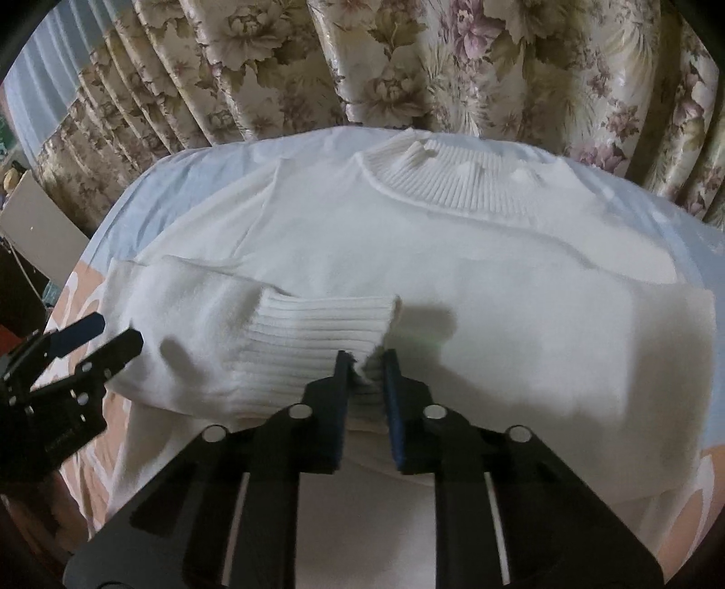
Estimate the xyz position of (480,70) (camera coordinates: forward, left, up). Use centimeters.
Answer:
(24.2, -14.4, 26.8)

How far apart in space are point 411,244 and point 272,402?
11.4 centimetres

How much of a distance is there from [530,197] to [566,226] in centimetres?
3.3

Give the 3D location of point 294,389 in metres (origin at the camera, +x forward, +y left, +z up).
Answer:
(0.119, 0.031, -0.046)

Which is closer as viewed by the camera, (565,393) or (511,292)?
(565,393)

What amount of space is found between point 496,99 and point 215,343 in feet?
1.30

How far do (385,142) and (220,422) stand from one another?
0.777 ft

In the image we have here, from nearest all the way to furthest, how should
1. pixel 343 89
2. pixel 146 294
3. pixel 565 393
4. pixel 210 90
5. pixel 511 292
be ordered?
pixel 565 393 → pixel 511 292 → pixel 146 294 → pixel 343 89 → pixel 210 90

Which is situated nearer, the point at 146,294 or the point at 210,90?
the point at 146,294

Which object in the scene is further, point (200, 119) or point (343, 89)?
point (200, 119)

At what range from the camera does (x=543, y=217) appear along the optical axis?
0.490 ft

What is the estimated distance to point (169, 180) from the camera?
29.9 centimetres

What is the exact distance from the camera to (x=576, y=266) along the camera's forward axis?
0.401ft

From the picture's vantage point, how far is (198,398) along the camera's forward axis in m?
0.12

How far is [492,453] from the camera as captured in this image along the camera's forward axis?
6.1 centimetres

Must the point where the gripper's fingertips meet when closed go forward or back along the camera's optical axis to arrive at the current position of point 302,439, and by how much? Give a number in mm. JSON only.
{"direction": "back", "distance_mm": 62}

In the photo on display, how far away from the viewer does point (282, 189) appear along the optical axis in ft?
0.69

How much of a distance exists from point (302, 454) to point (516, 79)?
0.42 meters

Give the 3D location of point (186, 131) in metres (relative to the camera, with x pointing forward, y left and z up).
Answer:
(0.514, 0.444, 0.395)

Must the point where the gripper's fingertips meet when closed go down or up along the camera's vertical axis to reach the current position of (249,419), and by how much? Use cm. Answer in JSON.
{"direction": "down", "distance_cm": 2.8}

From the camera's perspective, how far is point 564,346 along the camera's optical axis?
110mm

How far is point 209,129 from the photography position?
514 mm

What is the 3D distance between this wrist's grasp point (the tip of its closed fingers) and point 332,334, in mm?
22

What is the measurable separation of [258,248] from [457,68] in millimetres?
353

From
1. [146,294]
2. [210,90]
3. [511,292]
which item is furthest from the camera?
[210,90]

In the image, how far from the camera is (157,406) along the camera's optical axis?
12.8cm

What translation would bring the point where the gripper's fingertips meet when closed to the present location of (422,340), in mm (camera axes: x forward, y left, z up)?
(3, -28, 12)
